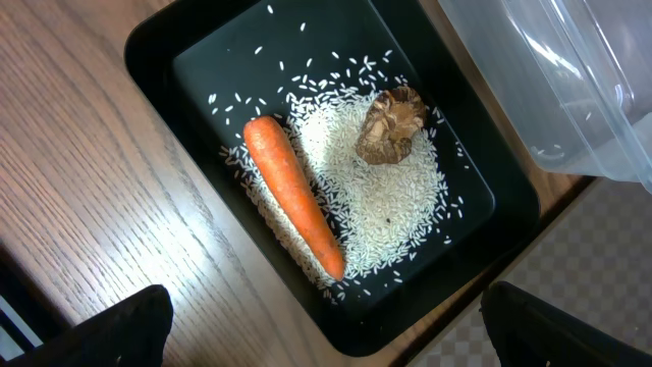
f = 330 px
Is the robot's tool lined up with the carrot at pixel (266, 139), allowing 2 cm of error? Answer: Nope
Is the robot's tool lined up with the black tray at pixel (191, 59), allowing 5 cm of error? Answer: Nope
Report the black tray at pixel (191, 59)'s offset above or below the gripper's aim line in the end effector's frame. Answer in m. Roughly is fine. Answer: 0.05 up
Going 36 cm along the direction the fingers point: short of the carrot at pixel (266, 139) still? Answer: Nope
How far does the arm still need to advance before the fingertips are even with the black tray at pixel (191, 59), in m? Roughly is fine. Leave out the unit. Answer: 0.19
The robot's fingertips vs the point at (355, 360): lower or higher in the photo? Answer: Higher
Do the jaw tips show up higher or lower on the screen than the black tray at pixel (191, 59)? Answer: Lower
